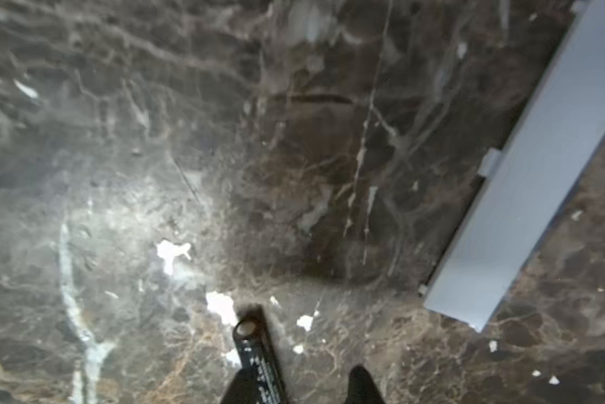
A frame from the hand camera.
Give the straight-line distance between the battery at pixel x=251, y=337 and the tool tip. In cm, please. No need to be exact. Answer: 3
